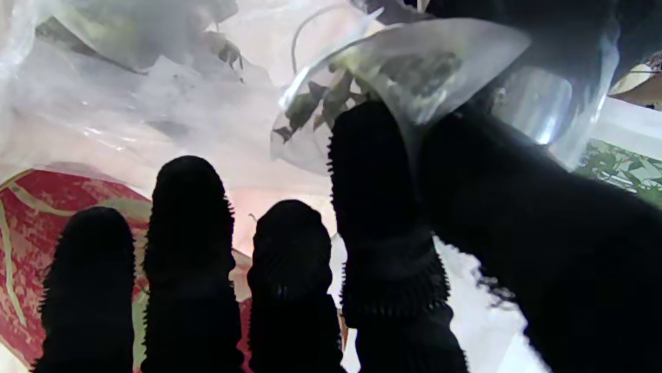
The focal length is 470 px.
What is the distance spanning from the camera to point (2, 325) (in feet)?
0.637

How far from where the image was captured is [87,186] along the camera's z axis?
23.1 centimetres

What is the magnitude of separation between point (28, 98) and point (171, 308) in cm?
18.6

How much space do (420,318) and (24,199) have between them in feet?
0.668

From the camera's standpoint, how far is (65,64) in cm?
23.1

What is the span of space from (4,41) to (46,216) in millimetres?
83

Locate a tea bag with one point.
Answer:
(402, 70)

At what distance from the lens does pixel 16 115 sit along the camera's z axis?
0.217m

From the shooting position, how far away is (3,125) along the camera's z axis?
0.212 meters

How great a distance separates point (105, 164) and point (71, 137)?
35mm

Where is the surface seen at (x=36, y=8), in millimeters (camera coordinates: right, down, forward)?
(-140, -85, 210)

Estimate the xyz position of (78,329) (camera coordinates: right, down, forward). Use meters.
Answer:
(-0.051, 0.029, 0.089)

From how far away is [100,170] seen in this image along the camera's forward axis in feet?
0.926

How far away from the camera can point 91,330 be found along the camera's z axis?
0.090 metres

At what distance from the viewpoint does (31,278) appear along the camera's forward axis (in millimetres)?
189
